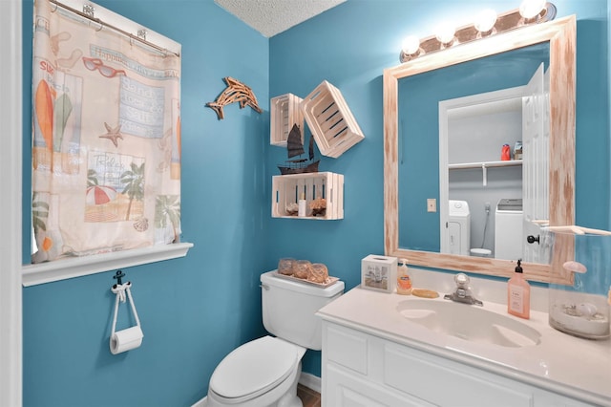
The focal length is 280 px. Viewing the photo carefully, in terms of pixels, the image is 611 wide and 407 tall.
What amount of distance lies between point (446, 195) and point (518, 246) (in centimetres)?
36

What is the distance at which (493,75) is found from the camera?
4.03ft

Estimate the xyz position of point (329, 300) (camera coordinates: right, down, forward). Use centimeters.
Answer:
(13, 53, 150)

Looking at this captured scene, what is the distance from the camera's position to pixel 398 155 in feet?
4.79

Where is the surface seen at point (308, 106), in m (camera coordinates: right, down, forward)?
(0.02, -0.59, 1.69)

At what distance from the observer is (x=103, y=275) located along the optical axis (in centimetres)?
120

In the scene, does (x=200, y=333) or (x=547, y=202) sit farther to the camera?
(x=200, y=333)

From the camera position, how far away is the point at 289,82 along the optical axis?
1913 mm

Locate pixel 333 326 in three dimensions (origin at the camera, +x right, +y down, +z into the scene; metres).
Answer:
(0.11, 0.49, 1.10)

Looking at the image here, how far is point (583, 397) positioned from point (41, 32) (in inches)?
79.3

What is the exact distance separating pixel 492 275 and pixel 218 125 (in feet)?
5.34

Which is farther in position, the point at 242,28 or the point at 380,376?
the point at 242,28

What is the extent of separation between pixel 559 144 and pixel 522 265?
50cm

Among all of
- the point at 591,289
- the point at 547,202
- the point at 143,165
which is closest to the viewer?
the point at 591,289

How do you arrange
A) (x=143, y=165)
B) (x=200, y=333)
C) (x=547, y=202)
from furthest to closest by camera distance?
(x=200, y=333), (x=143, y=165), (x=547, y=202)

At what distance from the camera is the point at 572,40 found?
3.48 ft

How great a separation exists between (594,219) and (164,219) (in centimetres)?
184

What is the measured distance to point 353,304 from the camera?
121cm

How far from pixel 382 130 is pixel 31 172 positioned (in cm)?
154

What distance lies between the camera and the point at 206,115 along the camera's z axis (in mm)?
1603

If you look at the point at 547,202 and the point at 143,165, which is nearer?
the point at 547,202

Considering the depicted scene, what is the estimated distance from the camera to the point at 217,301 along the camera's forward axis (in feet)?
5.45

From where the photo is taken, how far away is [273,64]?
200cm
